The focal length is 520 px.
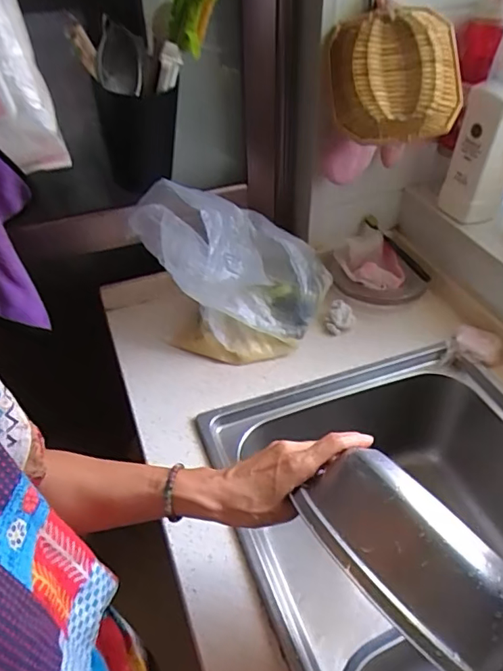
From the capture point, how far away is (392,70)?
73.1cm

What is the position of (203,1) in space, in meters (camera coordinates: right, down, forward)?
(-0.059, -0.413, 0.644)

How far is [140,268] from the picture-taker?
3.036ft

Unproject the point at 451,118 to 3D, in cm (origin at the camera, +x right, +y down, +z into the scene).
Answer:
(27.9, -30.3, 72.8)

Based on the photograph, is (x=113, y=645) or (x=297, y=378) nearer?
(x=113, y=645)

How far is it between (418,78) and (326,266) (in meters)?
0.348

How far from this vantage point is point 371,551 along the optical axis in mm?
362

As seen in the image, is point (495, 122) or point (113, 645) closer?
point (113, 645)

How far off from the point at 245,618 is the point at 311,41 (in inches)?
31.27

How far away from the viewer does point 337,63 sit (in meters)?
0.751

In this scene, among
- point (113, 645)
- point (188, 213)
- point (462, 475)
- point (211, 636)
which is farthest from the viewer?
point (188, 213)

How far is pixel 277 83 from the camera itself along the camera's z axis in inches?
36.88

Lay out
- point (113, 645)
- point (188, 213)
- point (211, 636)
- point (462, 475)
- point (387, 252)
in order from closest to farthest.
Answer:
point (113, 645), point (211, 636), point (462, 475), point (188, 213), point (387, 252)

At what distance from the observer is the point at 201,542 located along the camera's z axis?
0.625m

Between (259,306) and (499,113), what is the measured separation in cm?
44.6

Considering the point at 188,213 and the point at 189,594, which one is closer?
the point at 189,594

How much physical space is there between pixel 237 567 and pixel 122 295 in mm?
528

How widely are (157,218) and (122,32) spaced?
25.1 centimetres

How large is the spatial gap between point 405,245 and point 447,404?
1.168 ft

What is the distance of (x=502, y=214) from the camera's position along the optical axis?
935 mm

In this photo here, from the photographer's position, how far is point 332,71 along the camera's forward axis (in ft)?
2.537

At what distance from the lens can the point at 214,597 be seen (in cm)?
57.6

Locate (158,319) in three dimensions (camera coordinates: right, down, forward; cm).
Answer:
(-16.8, -2.9, 94.1)
